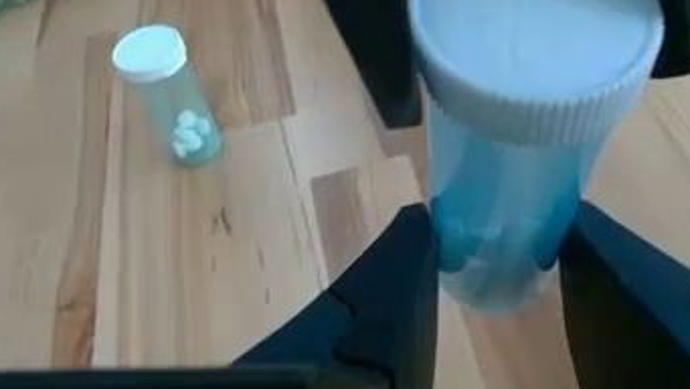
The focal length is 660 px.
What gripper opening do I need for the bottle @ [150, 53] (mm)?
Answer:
About 23 mm.
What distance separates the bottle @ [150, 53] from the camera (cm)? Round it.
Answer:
About 25 cm.
